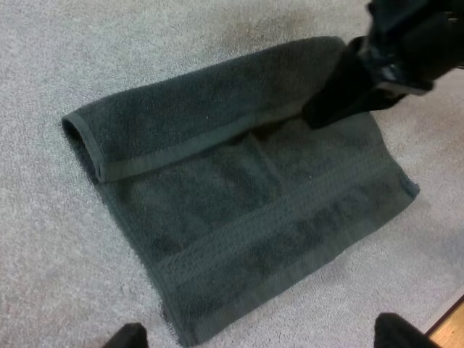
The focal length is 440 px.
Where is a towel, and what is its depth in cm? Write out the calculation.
Pixel: (239, 204)
Opposite edges: (195, 72), (306, 276)
Size in pixels = √((306 − 195)² + (276 − 72)²) = 232 px
True size ≈ 18.9 cm
Depth = focal length × true size ÷ size in pixels = 440 × 18.9 ÷ 232 = 35.8 cm
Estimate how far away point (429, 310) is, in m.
0.397
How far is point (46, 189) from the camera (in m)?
0.295
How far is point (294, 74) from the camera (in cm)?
39.9
